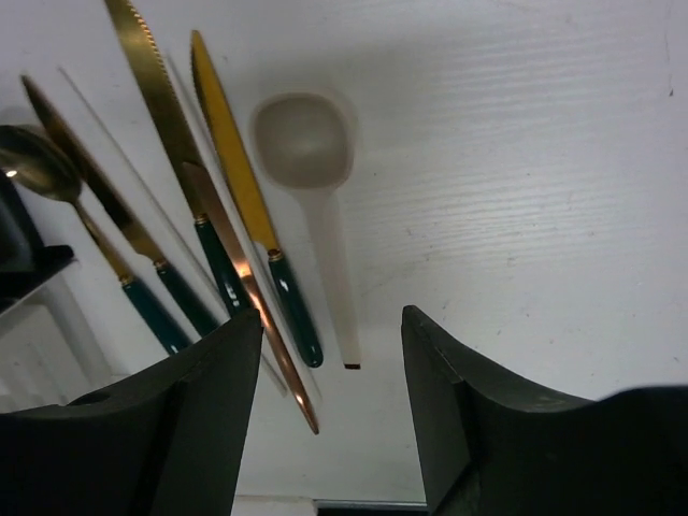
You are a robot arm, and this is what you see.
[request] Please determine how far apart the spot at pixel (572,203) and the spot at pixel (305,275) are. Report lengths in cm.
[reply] Roughly 14.6 centimeters in a straight line.
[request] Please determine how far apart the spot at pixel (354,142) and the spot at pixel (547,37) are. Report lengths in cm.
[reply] Roughly 9.2 centimeters in a straight line.
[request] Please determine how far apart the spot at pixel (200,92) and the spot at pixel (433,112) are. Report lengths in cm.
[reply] Roughly 11.0 centimeters in a straight line.
